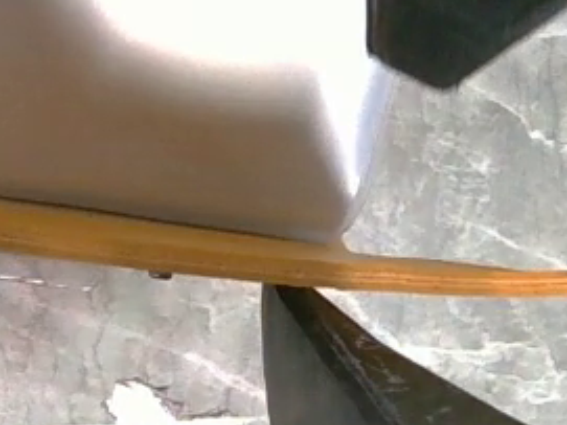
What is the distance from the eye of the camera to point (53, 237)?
13.3 cm

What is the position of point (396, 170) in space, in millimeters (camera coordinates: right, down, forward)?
(24, -9, 207)

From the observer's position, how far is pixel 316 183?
169mm

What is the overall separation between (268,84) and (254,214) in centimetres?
2.4

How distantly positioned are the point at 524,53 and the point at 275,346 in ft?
0.346

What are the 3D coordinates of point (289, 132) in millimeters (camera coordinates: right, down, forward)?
(1, -14, 166)

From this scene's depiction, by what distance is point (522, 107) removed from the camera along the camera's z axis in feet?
0.696

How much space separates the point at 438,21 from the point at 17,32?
7.5cm

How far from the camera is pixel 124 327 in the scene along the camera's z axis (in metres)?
0.198

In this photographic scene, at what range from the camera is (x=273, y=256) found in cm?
14.6

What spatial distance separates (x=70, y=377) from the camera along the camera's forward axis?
7.78 inches

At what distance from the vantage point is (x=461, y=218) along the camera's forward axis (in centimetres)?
21.6

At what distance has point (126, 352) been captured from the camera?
0.656 feet

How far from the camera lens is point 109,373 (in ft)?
0.657

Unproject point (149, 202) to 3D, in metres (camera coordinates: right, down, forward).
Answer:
(-0.024, -0.002, 0.158)

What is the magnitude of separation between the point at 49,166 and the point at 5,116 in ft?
0.037
